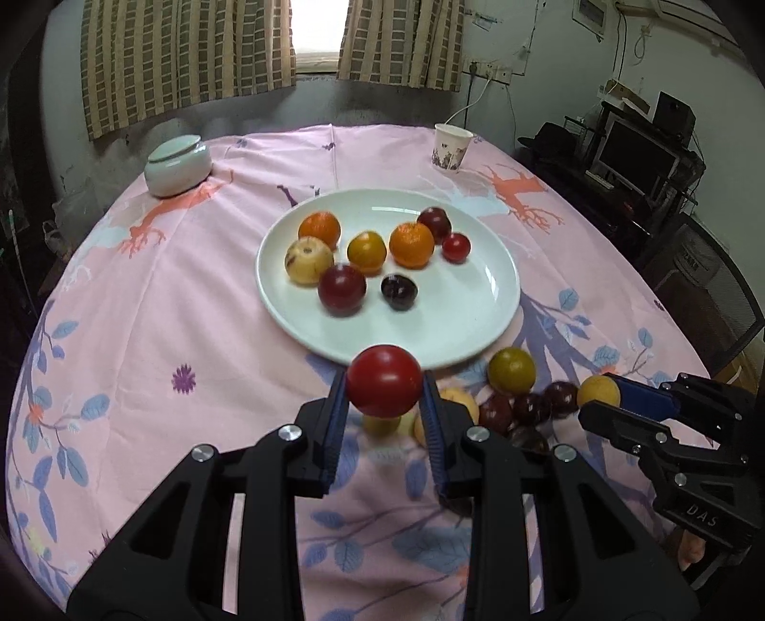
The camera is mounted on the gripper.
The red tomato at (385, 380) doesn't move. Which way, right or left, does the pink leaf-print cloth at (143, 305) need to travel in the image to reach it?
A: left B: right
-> B
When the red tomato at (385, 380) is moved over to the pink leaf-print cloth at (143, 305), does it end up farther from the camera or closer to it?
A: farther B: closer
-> A
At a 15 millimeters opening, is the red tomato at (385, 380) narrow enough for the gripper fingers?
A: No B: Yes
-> A
